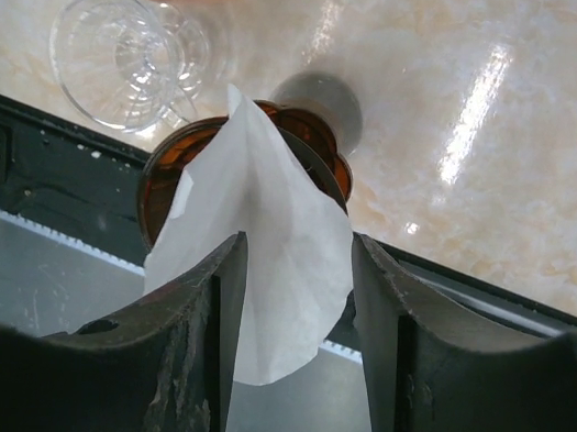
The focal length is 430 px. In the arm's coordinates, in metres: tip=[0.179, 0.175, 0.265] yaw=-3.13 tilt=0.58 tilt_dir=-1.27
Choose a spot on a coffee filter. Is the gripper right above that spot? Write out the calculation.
Coffee filter: at (270, 233)
Where the gripper would land: (309, 218)
Offset right in the image ≈ -0.016 m
Offset up in the image ≈ -0.009 m
Image right, in the arm's axes = (cos(yaw), sin(yaw)) = (cos(-3.13), sin(-3.13)) = (-1.000, -0.012)
Image up, in the arm's axes = (-sin(yaw), cos(yaw)) = (0.012, -1.000)
Move = offset right × image right + offset up × image up = -0.016 × (-1.000, -0.012) + (-0.009) × (0.012, -1.000) = (0.016, 0.009) m
Target = tip + move = (0.179, 0.175) + (0.016, 0.009) = (0.195, 0.184) m
Distance to move = √(0.016² + 0.009²) = 0.018 m
Lined up (within 0.02 m)? 0.018 < 0.02, so yes
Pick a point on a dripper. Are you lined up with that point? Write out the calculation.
Dripper: at (167, 174)
Where the gripper would land: (309, 218)
Offset right in the image ≈ -0.075 m
Offset up in the image ≈ 0.004 m
Image right, in the arm's axes = (cos(yaw), sin(yaw)) = (cos(-3.13), sin(-3.13)) = (-1.000, -0.012)
Image up, in the arm's axes = (-sin(yaw), cos(yaw)) = (0.012, -1.000)
Move = offset right × image right + offset up × image up = -0.075 × (-1.000, -0.012) + 0.004 × (0.012, -1.000) = (0.075, -0.003) m
Target = tip + move = (0.179, 0.175) + (0.075, -0.003) = (0.254, 0.172) m
Distance to move = √(0.075² + (-0.003)²) = 0.075 m
Lined up (within 0.02 m)? 0.075 ≥ 0.02, so no
